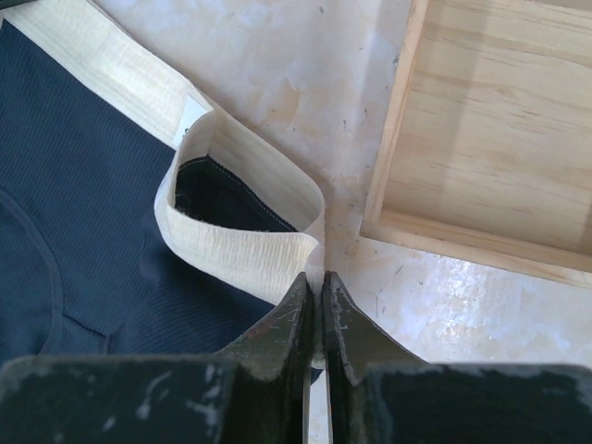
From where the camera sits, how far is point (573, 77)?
16.9 centimetres

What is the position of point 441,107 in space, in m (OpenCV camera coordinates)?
(0.069, -0.054, 0.183)

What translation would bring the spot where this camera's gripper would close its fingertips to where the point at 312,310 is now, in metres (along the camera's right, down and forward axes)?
(-0.004, 0.005, -0.028)

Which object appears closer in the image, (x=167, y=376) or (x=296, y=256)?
(x=167, y=376)

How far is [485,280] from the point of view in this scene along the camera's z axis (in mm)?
195

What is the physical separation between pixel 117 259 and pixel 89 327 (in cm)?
4.8

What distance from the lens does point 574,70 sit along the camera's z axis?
0.168 meters

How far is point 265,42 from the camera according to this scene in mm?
199

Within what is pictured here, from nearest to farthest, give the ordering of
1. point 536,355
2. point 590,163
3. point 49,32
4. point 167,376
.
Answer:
point 167,376 < point 590,163 < point 536,355 < point 49,32

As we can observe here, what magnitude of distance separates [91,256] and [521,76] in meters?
0.243

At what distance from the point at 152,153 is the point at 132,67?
1.72 inches

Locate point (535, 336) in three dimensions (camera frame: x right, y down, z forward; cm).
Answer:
(12.3, 5.9, 19.4)

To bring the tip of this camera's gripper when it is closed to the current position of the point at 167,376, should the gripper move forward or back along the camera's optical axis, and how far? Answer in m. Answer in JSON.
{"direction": "back", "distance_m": 0.115}

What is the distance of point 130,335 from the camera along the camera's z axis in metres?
0.222

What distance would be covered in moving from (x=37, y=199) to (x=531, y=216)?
266 mm

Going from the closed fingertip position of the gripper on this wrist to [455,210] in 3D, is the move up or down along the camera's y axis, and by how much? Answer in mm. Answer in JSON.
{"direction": "up", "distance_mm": 27}

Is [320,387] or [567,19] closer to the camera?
[567,19]

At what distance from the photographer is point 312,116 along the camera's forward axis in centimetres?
20.0

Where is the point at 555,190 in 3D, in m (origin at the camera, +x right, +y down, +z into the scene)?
(0.123, -0.015, 0.178)

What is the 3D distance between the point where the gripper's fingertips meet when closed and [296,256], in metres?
0.012

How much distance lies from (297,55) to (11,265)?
208 mm

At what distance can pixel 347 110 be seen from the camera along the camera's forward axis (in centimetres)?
19.6

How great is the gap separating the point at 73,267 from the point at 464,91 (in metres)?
0.232

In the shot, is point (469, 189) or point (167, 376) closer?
point (167, 376)

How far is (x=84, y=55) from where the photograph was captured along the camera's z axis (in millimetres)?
217

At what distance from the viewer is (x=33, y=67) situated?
22.7cm

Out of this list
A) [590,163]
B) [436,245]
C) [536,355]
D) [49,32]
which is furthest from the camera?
[49,32]
